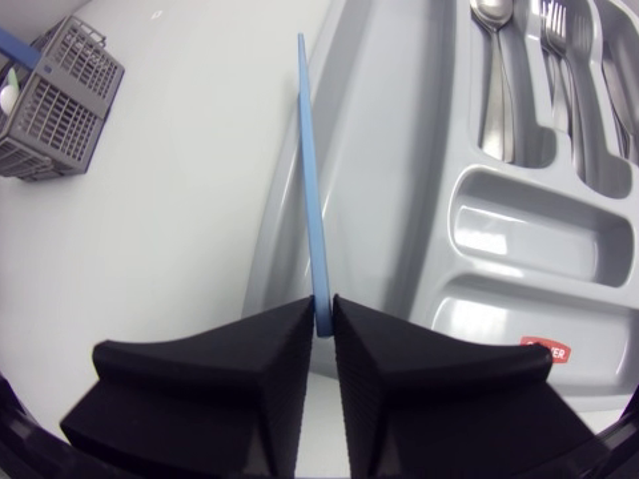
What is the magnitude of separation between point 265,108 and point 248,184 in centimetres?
6.3

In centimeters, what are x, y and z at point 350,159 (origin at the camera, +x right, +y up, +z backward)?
(2.0, 5.2, -19.0)

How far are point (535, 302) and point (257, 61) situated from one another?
27.7cm

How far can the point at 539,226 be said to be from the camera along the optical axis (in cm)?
14.7

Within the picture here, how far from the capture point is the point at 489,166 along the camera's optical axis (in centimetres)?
12.8

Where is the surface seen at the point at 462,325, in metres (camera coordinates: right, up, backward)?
(0.080, -0.049, -0.153)

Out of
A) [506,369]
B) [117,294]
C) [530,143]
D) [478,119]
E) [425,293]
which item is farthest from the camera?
[117,294]

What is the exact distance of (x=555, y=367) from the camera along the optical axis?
137 millimetres

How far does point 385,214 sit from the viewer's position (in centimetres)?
17.9

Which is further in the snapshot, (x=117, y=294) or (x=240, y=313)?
(x=117, y=294)

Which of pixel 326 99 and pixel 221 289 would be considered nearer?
pixel 326 99

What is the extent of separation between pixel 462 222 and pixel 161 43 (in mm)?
367

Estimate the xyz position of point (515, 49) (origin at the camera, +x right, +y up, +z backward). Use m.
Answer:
(0.159, 0.152, -0.171)

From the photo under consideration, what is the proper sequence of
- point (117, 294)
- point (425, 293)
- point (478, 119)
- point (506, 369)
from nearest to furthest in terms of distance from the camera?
1. point (506, 369)
2. point (425, 293)
3. point (478, 119)
4. point (117, 294)

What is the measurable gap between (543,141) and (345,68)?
5.46 inches

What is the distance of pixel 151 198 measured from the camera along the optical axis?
22.3 cm

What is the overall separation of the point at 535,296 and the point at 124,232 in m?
0.303

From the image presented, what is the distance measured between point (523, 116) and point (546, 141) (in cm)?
4.4

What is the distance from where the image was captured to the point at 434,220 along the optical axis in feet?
0.440

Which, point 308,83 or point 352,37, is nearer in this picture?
point 308,83

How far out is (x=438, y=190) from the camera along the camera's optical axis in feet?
0.443

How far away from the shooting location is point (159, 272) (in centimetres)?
20.9

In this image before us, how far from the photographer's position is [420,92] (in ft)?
0.618
